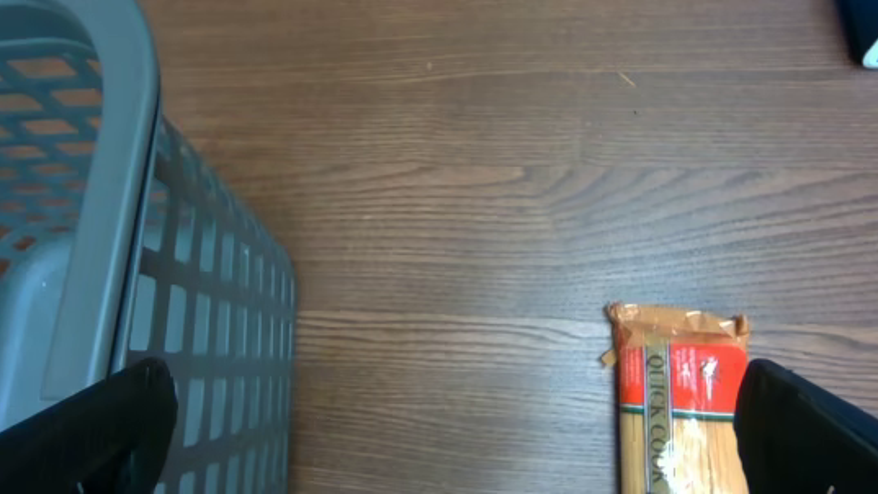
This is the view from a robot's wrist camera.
the grey basket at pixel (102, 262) left/right of gripper: left
the pasta pack lateral displacement relative to the gripper: 6.2 inches to the right
the pasta pack forward separation from the gripper tips along the gripper's axis: 8.2 inches
